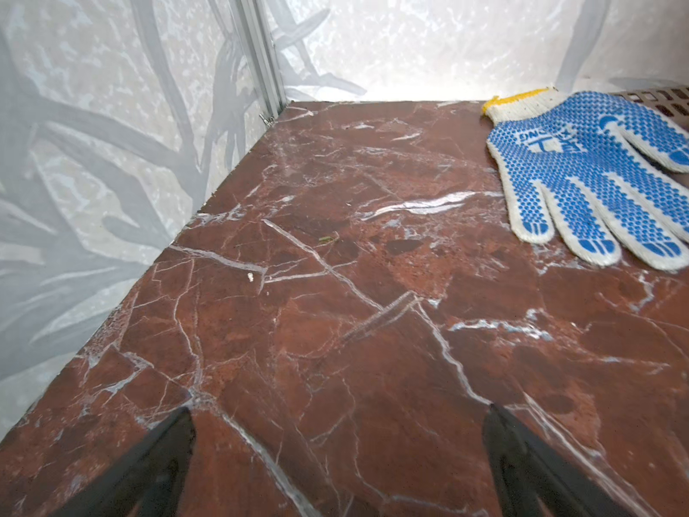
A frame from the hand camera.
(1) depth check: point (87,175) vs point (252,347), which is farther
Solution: point (87,175)
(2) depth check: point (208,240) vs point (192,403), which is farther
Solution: point (208,240)
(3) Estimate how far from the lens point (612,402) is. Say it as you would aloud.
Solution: fifteen centimetres
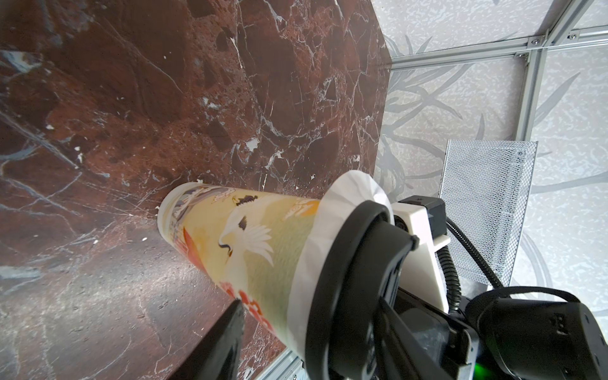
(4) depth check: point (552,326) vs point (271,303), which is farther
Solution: point (552,326)
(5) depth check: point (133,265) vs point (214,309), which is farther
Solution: point (214,309)
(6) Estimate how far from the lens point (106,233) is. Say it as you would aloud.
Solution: sixteen centimetres
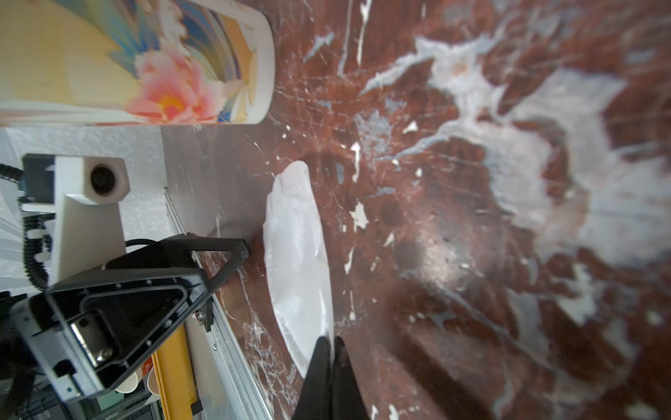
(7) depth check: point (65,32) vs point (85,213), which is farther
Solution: point (85,213)
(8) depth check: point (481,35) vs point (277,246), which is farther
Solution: point (277,246)
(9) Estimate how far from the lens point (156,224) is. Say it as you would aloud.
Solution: sixty-five centimetres
